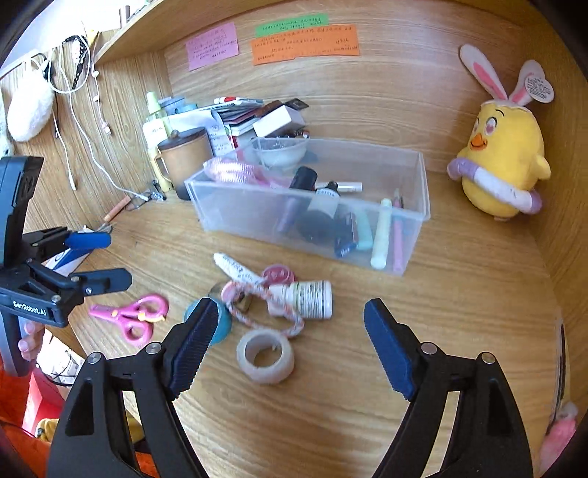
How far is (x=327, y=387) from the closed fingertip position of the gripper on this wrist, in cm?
6.9

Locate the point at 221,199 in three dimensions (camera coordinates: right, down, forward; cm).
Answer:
(-7.6, -4.9, 24.1)

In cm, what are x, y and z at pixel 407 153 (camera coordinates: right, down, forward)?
(15.3, -11.8, 25.2)

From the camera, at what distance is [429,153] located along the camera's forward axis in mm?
337

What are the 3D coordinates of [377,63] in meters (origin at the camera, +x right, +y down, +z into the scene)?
(0.148, -0.306, 0.271)

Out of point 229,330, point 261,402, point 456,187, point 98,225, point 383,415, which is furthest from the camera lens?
point 98,225

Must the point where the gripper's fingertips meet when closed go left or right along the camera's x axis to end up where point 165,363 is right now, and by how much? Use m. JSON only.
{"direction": "left", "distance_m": 0.043}

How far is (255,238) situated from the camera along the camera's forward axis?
265 millimetres

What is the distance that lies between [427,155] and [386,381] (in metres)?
0.386

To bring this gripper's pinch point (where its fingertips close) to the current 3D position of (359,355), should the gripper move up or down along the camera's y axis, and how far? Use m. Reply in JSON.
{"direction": "down", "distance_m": 0.046}

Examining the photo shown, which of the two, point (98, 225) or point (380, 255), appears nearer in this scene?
point (380, 255)

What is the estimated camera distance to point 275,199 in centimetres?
20.5

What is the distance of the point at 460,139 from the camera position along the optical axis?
0.288 m

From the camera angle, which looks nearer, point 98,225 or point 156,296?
point 156,296

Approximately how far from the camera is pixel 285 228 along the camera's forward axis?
229 mm

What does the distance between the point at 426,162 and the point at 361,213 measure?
0.296 meters

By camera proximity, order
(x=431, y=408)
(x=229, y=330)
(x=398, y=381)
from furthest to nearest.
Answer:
1. (x=229, y=330)
2. (x=398, y=381)
3. (x=431, y=408)

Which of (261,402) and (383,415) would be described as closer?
(383,415)

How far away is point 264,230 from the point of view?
24.5 centimetres

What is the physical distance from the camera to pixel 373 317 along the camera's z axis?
0.096m

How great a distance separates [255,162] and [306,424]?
0.358m

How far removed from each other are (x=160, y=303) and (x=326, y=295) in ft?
0.545

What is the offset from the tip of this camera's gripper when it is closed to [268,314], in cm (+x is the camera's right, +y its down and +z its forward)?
(-1.9, 2.4, 5.9)

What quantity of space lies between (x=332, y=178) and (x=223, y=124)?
8.22 inches

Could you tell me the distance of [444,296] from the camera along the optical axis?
0.171 meters

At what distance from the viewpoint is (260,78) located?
0.367 metres

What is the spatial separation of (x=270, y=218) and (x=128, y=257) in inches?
9.18
